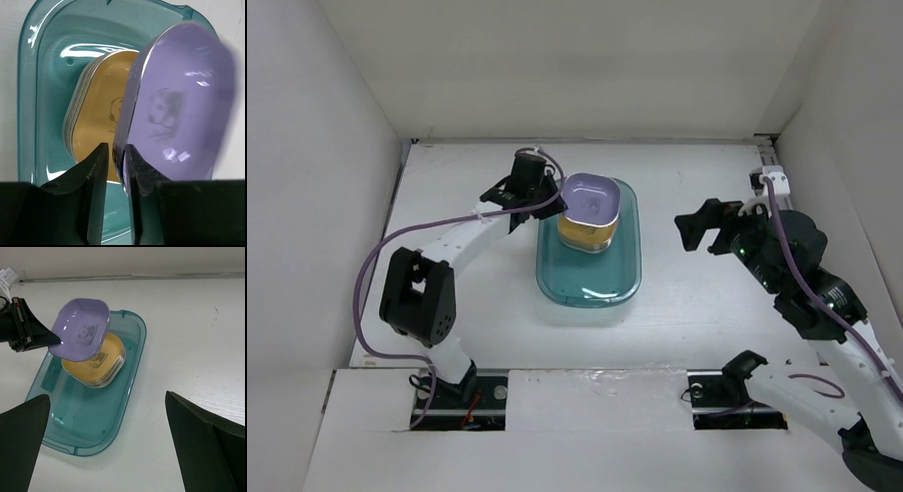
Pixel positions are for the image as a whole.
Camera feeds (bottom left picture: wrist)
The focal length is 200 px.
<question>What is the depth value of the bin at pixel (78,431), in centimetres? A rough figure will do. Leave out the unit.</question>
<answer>50</answer>
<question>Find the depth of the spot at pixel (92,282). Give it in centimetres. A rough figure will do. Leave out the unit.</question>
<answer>74</answer>
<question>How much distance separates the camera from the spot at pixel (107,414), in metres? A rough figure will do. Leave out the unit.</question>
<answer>0.50</answer>
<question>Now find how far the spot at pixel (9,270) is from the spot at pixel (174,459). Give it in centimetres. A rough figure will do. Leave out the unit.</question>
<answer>50</answer>
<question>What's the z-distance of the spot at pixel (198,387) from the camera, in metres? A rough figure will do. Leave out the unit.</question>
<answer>0.47</answer>
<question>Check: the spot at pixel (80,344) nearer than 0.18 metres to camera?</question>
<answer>no</answer>
